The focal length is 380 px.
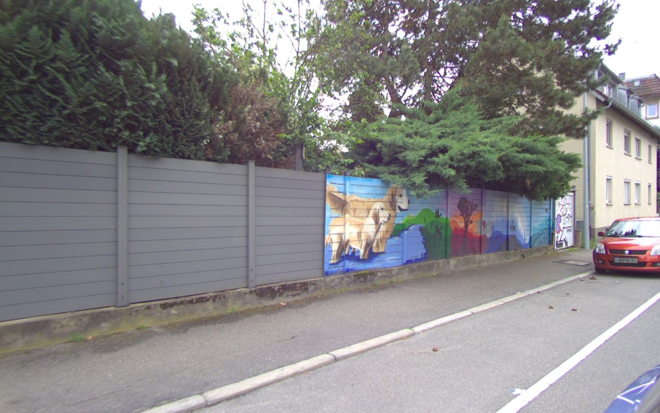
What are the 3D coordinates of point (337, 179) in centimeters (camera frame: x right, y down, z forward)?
(14, -48, 704)

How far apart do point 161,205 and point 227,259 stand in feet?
3.86

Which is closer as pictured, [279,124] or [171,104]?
[171,104]

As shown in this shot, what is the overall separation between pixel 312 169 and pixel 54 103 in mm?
4383

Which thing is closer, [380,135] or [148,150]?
[148,150]

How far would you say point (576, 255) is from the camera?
13268 mm

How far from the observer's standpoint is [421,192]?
7.76 metres

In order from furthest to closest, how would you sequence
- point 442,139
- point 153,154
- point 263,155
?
point 442,139 → point 263,155 → point 153,154

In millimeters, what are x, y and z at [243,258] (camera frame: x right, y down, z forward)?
(-1308, 762, 5722)

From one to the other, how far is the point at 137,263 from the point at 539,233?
43.4 feet

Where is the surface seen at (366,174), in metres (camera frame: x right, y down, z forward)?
(0.81, -0.69, 8.45)

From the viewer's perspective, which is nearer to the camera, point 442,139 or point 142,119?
point 142,119

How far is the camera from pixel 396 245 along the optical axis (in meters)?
8.22

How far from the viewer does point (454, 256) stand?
9.66 m

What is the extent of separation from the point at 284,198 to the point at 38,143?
3.30 metres

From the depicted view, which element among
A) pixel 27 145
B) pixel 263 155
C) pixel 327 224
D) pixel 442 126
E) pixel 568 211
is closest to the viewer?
pixel 27 145

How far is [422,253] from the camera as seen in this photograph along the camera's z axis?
8.91 meters

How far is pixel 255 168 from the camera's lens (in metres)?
5.82

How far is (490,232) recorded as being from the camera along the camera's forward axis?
11.2m

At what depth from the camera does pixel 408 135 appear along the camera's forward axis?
887cm

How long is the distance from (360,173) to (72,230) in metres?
5.50

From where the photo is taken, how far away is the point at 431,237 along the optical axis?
9.13 m

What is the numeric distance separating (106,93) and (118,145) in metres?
0.59
